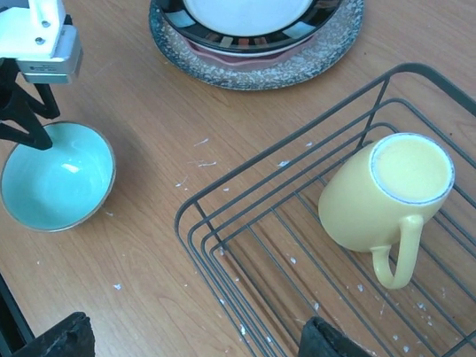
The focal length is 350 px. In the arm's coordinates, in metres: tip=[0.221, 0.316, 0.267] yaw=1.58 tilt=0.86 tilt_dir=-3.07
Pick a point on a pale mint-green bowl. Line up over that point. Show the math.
Pale mint-green bowl: at (54, 188)
Spot straight below the gripper: (219, 340)
Offset right in the image ~ -0.178 m
Offset up in the image ~ 0.157 m
Image right, in the arm's axes = (cos(yaw), sin(yaw)) = (cos(1.58), sin(1.58)) = (-0.009, 1.000)
Image up, in the arm's axes = (-sin(yaw), cos(yaw)) = (-1.000, -0.009)
Move = offset right * image right + offset up * image up = -0.178 * (-0.009, 1.000) + 0.157 * (-1.000, -0.009) = (-0.155, -0.179) m
Target = tip + move = (0.221, 0.316) + (-0.155, -0.179) = (0.066, 0.137) m
Length of the move = sqrt((-0.155)**2 + (-0.179)**2) = 0.237 m
Lined up before the move (within 0.02 m)? 0.237 >= 0.02, so no
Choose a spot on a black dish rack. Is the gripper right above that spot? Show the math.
Black dish rack: at (253, 237)
Spot straight below the gripper: (219, 340)
Offset right in the image ~ 0.038 m
Offset up in the image ~ 0.101 m
Image right, in the arm's axes = (cos(yaw), sin(yaw)) = (cos(1.58), sin(1.58)) = (-0.009, 1.000)
Image up, in the arm's axes = (-sin(yaw), cos(yaw)) = (-1.000, -0.009)
Move = offset right * image right + offset up * image up = 0.038 * (-0.009, 1.000) + 0.101 * (-1.000, -0.009) = (-0.101, 0.037) m
Target = tip + move = (0.221, 0.316) + (-0.101, 0.037) = (0.120, 0.353) m
Length of the move = sqrt((-0.101)**2 + 0.037**2) = 0.108 m
Lined up (within 0.02 m)? 0.108 >= 0.02, so no
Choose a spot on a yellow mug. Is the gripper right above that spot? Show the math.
Yellow mug: at (377, 204)
Spot straight below the gripper: (219, 340)
Offset right in the image ~ 0.119 m
Offset up in the image ~ 0.090 m
Image right, in the arm's axes = (cos(yaw), sin(yaw)) = (cos(1.58), sin(1.58)) = (-0.009, 1.000)
Image up, in the arm's axes = (-sin(yaw), cos(yaw)) = (-1.000, -0.009)
Move = offset right * image right + offset up * image up = 0.119 * (-0.009, 1.000) + 0.090 * (-1.000, -0.009) = (-0.091, 0.118) m
Target = tip + move = (0.221, 0.316) + (-0.091, 0.118) = (0.130, 0.434) m
Length of the move = sqrt((-0.091)**2 + 0.118**2) = 0.149 m
Lined up (within 0.02 m)? 0.149 >= 0.02, so no
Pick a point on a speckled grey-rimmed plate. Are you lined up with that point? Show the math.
Speckled grey-rimmed plate: at (333, 40)
Spot straight below the gripper: (219, 340)
Offset right in the image ~ 0.150 m
Offset up in the image ~ 0.344 m
Image right, in the arm's axes = (cos(yaw), sin(yaw)) = (cos(1.58), sin(1.58)) = (-0.009, 1.000)
Image up, in the arm's axes = (-sin(yaw), cos(yaw)) = (-1.000, -0.009)
Move = offset right * image right + offset up * image up = 0.150 * (-0.009, 1.000) + 0.344 * (-1.000, -0.009) = (-0.345, 0.147) m
Target = tip + move = (0.221, 0.316) + (-0.345, 0.147) = (-0.124, 0.463) m
Length of the move = sqrt((-0.345)**2 + 0.147**2) = 0.375 m
Lined up (within 0.02 m)? 0.375 >= 0.02, so no
